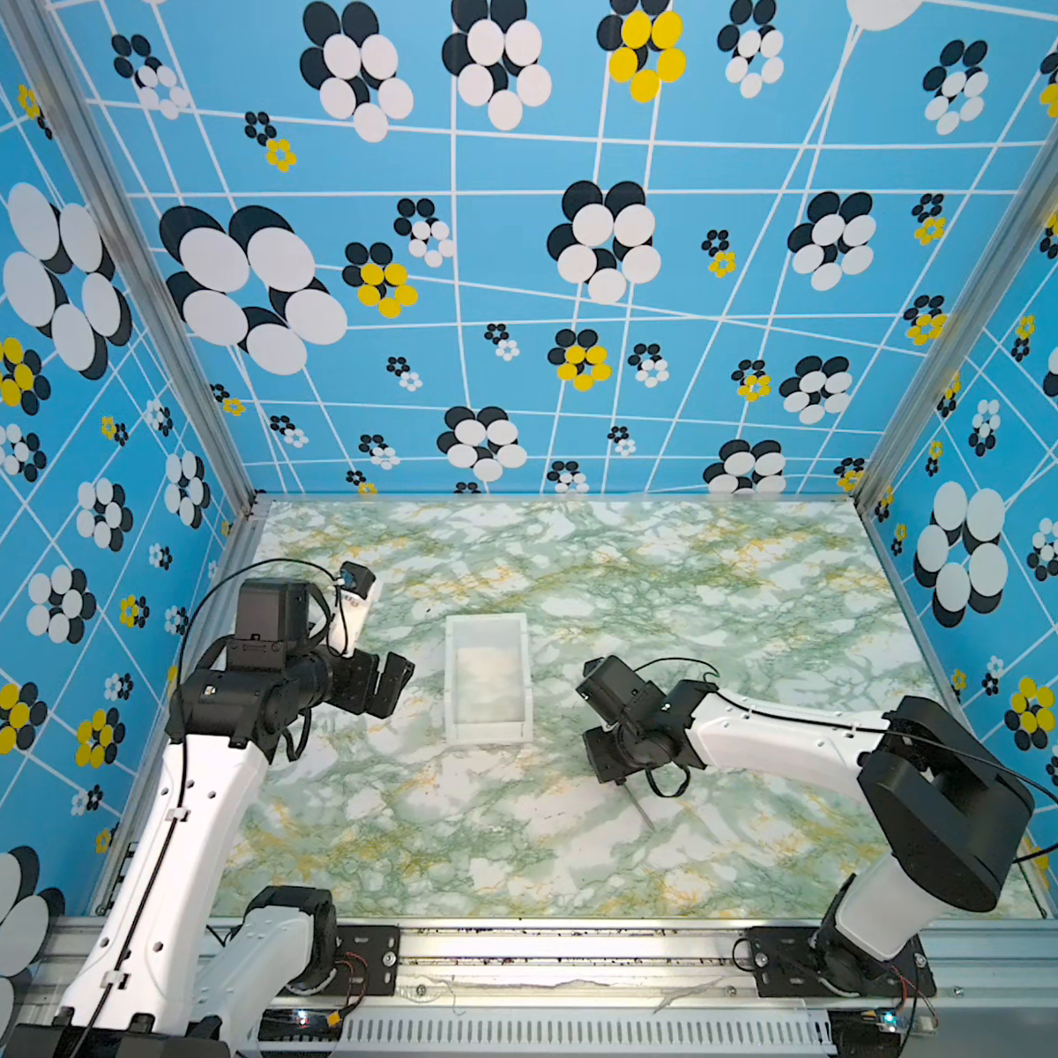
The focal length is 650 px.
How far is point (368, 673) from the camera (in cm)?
65.9
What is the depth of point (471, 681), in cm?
98.5
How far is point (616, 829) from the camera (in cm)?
85.0
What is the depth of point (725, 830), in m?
0.847
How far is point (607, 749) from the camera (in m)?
0.806
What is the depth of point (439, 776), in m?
0.896
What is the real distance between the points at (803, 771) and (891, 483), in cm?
83.9
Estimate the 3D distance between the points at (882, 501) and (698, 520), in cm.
35.0
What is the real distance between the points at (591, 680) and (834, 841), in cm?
41.3
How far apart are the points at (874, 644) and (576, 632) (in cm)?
46.7
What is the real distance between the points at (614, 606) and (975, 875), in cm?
66.4
